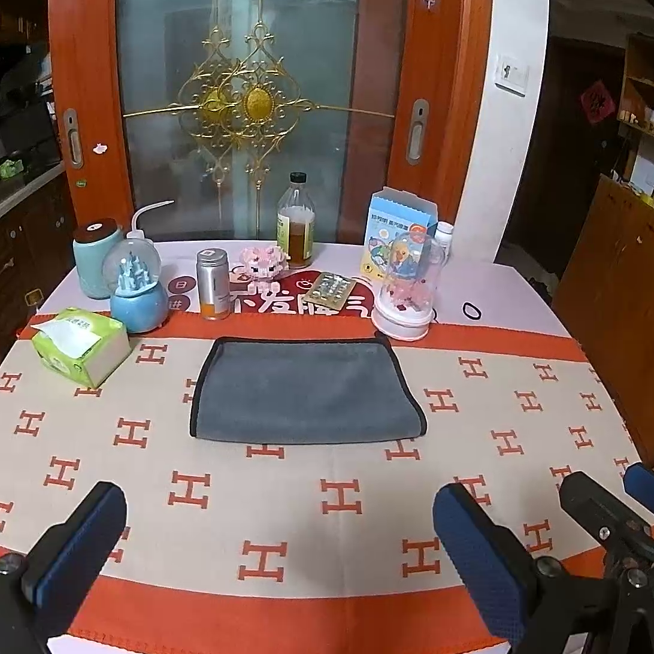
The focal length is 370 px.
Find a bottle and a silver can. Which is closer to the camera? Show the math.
Bottle: at (295, 221), depth ≈ 65.7 cm
Silver can: at (212, 283), depth ≈ 56.5 cm
Compare the depths: 56.5 < 65.7
Answer: silver can
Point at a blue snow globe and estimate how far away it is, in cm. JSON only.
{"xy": [136, 293], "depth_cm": 54.0}
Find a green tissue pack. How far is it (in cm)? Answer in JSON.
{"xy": [79, 348], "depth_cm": 46.9}
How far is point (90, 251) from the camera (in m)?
0.581
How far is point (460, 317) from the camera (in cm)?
64.8
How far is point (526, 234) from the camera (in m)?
2.542
